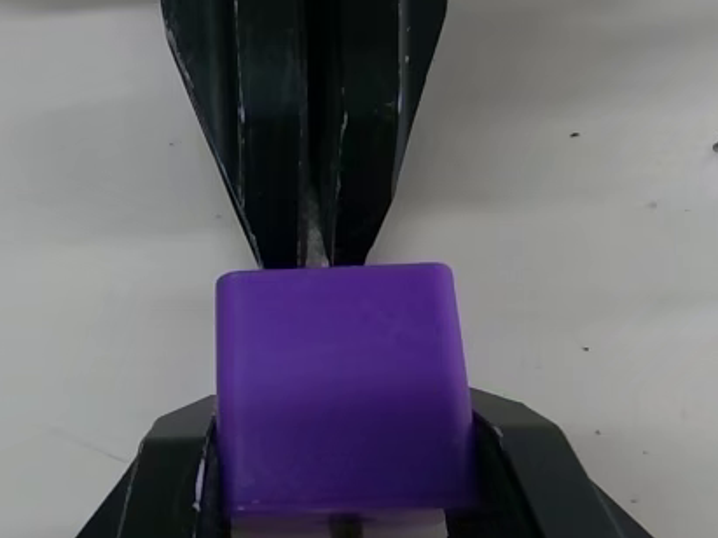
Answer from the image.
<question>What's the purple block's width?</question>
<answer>Roughly 1.1 inches.</answer>
